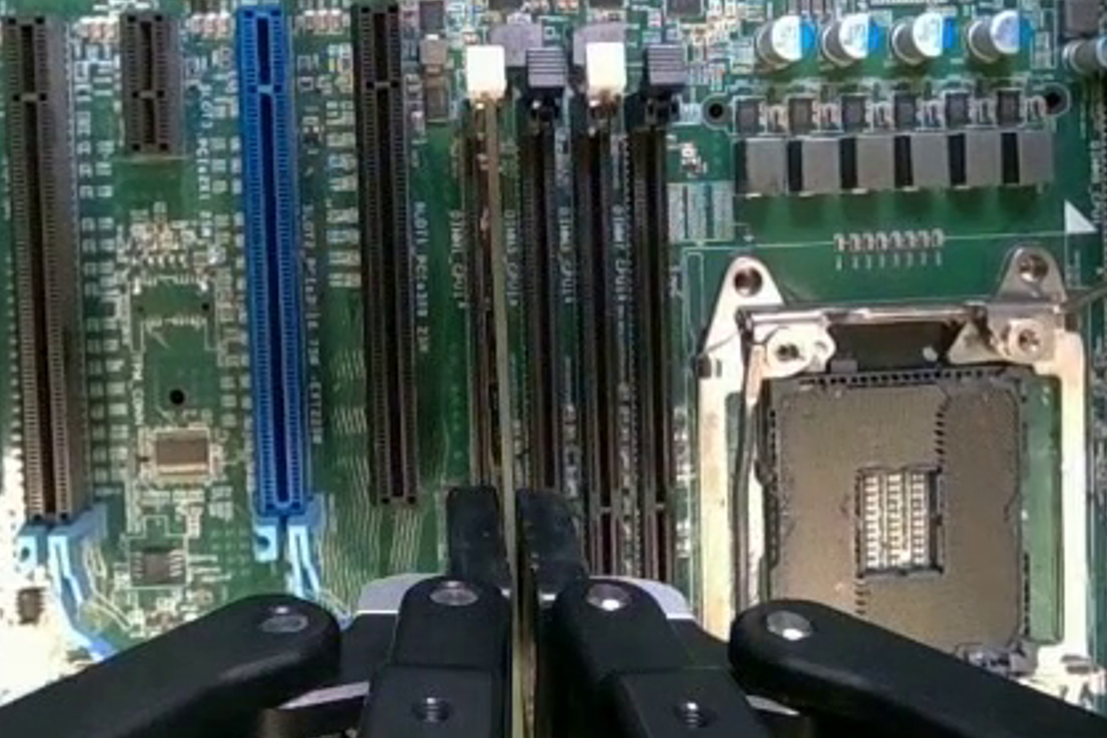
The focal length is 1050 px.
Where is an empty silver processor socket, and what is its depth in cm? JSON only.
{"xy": [901, 484], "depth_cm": 20.0}
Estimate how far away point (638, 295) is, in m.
0.195
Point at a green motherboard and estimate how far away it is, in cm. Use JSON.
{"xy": [189, 6], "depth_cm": 19.4}
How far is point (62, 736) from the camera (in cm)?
8.3
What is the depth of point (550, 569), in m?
0.128
